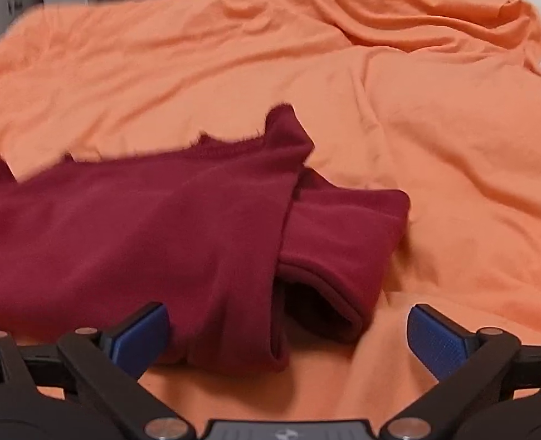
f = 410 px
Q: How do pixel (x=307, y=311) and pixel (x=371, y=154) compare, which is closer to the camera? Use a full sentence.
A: In the depth comparison of pixel (x=307, y=311) and pixel (x=371, y=154), the closer one is pixel (x=307, y=311).
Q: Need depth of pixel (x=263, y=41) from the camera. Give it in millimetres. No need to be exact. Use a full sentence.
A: The camera sees pixel (x=263, y=41) at a depth of 759 mm.
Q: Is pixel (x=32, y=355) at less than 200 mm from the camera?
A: yes
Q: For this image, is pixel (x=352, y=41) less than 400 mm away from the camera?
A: no
